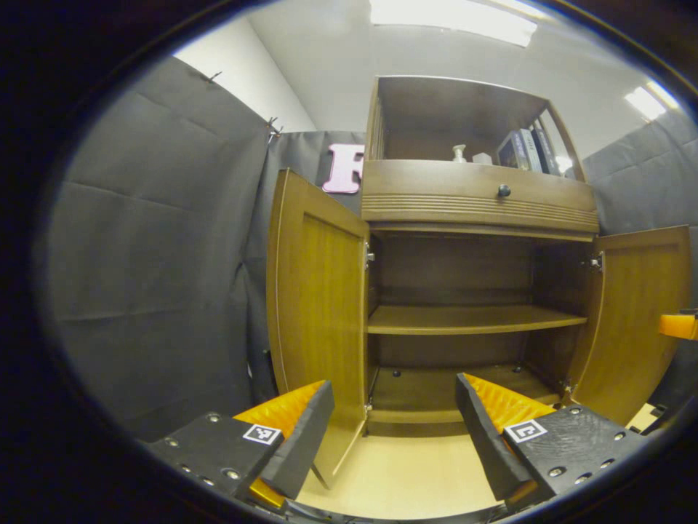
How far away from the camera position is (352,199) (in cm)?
104.2

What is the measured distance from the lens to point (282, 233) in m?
0.199

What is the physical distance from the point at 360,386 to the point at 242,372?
0.656 metres

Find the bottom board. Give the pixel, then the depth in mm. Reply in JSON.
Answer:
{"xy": [435, 389], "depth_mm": 603}

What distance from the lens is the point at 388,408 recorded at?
1.707ft

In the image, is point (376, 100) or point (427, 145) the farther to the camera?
point (427, 145)

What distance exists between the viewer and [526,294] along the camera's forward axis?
27.15 inches

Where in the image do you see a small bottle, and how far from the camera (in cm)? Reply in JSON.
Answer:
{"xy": [459, 153], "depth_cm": 63.2}

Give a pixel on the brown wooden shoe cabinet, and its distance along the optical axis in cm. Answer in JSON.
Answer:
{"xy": [479, 200], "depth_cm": 41.4}

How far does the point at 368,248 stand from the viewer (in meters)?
0.474

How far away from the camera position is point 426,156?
781mm

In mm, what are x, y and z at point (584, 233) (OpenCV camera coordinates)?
(554, -84, 334)

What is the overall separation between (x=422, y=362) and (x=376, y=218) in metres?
0.675

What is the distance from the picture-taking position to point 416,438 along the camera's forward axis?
18.43 inches

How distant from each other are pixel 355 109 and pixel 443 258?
6.364 ft

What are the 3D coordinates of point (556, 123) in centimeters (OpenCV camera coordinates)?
(61.8, -52.3, 37.0)

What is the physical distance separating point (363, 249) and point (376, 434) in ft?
1.963

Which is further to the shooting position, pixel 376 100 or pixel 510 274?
pixel 510 274

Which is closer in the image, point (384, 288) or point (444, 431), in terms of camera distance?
point (444, 431)

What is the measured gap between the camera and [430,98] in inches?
23.17
